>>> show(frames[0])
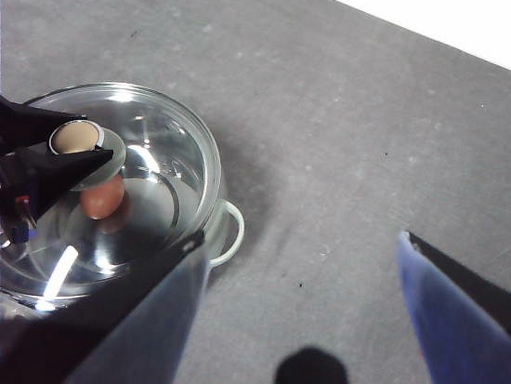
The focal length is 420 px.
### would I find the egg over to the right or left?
left

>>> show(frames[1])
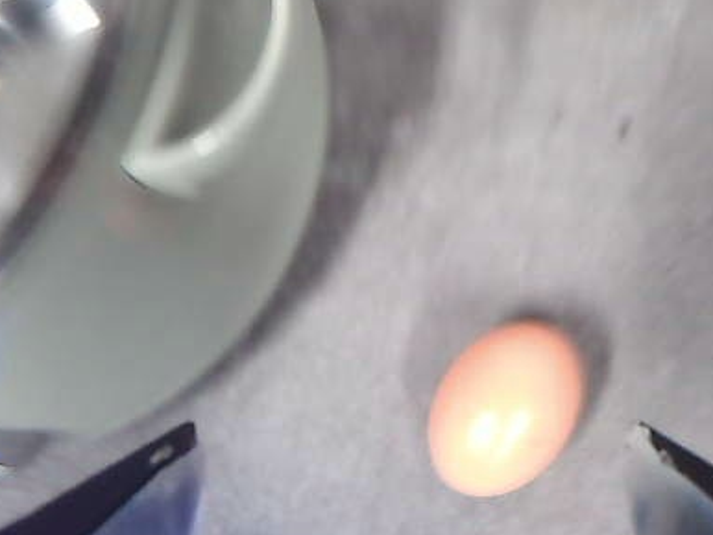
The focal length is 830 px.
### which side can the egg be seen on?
right

